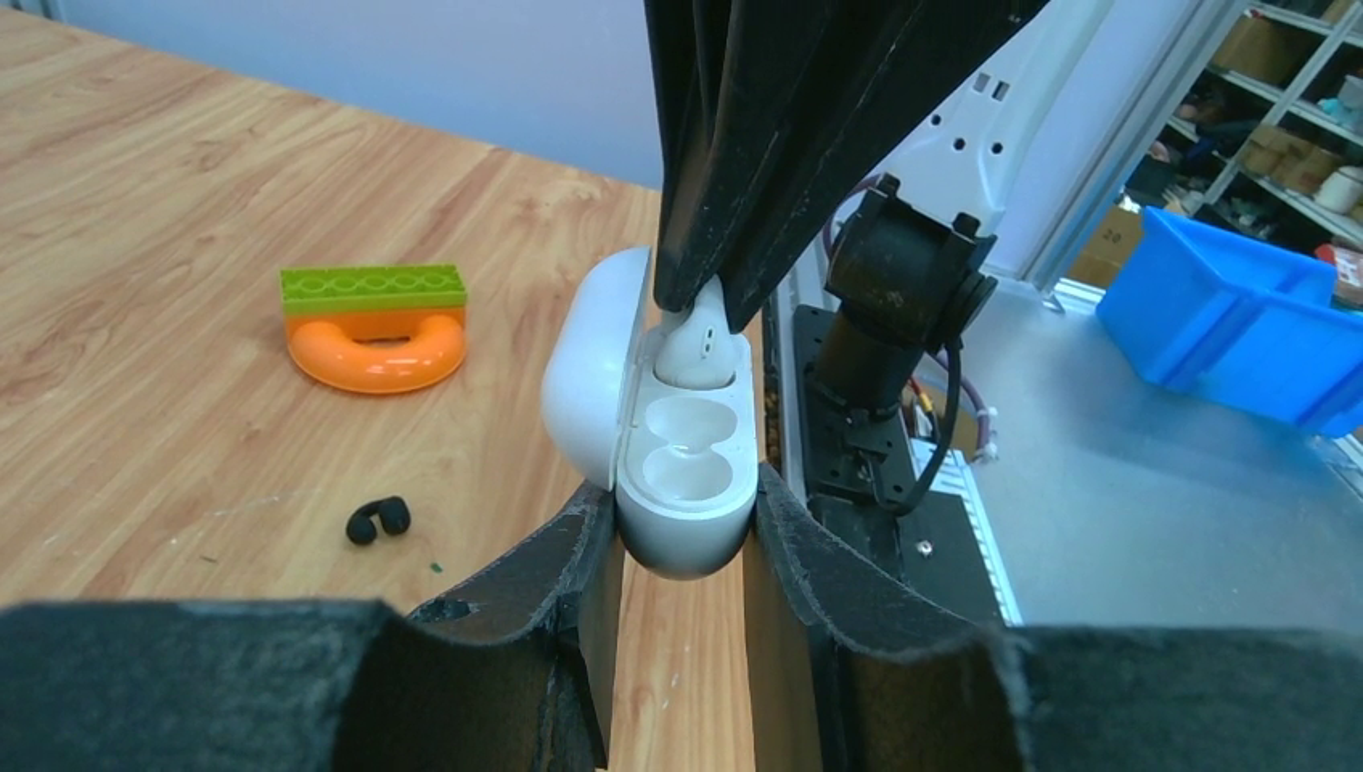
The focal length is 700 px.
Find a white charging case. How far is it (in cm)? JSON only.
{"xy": [654, 438], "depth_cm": 12.2}
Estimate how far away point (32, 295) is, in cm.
36.1
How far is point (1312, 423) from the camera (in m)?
0.642
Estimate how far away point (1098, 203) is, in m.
0.680
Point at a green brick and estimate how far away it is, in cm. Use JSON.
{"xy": [323, 290], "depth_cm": 37.7}
